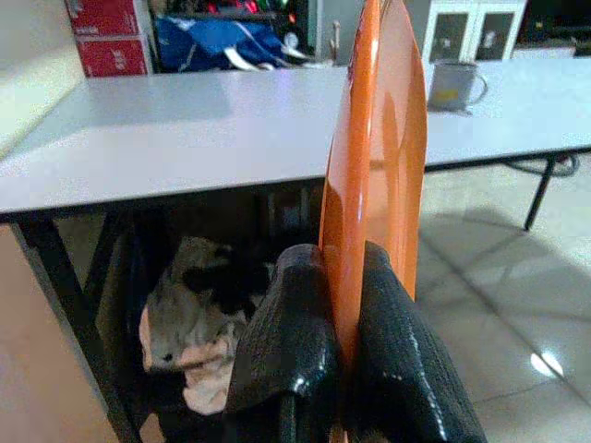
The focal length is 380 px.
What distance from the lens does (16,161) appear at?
47.1cm

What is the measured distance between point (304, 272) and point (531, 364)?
118.8 centimetres

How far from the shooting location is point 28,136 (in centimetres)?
54.7

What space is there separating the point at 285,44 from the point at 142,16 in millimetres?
473

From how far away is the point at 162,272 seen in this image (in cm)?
92.5

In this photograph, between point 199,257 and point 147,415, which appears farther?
point 199,257

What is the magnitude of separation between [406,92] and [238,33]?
102.0 centimetres

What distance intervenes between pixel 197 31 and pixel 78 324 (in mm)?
819

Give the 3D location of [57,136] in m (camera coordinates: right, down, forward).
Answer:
(-0.351, -0.126, 0.549)

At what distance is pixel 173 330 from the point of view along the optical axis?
2.595ft

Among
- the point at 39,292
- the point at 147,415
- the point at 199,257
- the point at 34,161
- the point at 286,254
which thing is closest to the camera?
the point at 286,254

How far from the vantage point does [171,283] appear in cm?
89.4

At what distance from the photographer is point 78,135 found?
1.816 ft

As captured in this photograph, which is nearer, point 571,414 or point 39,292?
point 39,292

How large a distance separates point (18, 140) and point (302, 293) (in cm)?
66.5

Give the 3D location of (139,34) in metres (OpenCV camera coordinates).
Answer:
(-0.381, -0.456, 0.908)

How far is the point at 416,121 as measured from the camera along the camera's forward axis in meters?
0.183

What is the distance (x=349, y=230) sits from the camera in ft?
0.208

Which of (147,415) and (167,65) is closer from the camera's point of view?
(147,415)

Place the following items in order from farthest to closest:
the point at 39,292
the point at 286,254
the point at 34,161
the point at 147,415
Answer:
the point at 147,415, the point at 39,292, the point at 34,161, the point at 286,254

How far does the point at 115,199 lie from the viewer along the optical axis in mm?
382

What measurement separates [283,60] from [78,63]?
0.558m

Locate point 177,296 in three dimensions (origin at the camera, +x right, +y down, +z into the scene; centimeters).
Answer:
(-27.3, 17.1, 86.0)
